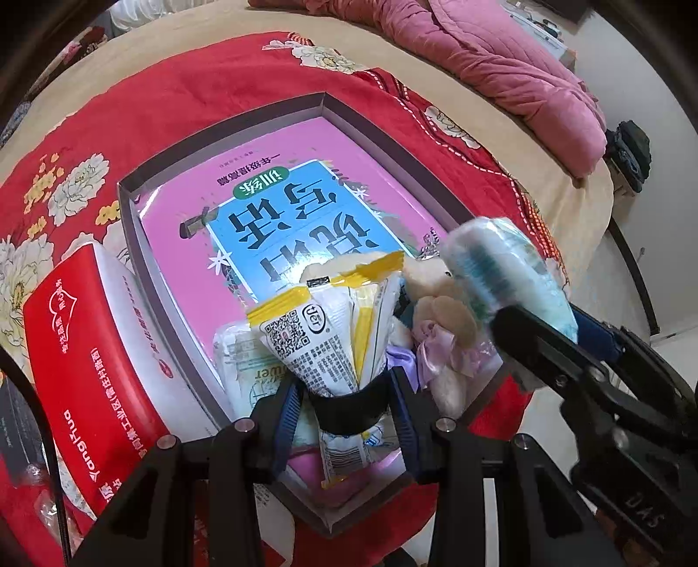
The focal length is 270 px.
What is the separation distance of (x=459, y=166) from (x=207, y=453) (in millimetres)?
322

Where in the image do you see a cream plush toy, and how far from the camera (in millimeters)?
(440, 305), 134 millimeters

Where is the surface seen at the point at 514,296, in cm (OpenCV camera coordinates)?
(6.6, -0.3, 9.0)

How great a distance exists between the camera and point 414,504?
0.148 m

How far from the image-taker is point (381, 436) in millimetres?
110

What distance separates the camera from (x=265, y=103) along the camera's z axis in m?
0.237

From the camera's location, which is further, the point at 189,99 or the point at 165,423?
the point at 189,99

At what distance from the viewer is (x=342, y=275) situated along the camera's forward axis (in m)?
0.112

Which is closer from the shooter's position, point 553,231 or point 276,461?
point 276,461

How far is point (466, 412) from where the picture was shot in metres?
0.153

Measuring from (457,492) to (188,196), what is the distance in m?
0.249

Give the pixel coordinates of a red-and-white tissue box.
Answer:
(87,349)

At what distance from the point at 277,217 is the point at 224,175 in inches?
2.78

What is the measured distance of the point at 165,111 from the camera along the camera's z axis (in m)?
0.217

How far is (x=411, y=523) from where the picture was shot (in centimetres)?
14.6

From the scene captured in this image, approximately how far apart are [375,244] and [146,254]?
0.178 metres

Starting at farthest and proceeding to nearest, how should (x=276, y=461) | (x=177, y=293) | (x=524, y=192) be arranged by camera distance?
(x=524, y=192), (x=177, y=293), (x=276, y=461)

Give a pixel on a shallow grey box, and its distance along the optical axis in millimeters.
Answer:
(131,205), 160 millimeters

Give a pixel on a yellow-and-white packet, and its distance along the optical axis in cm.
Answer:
[323, 332], 9.7 cm

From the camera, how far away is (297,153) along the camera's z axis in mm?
217

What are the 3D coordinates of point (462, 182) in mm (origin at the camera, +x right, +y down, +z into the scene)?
(120, -126, 237)
